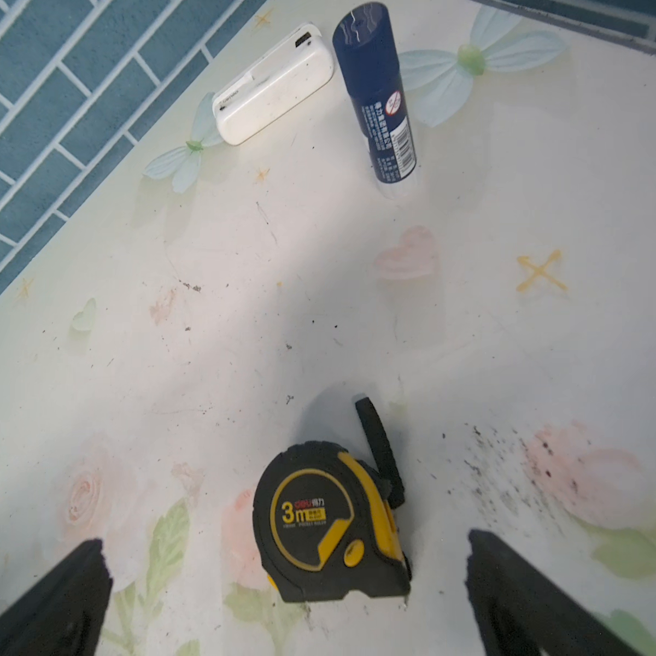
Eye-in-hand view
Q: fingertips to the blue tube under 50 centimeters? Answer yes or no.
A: Yes.
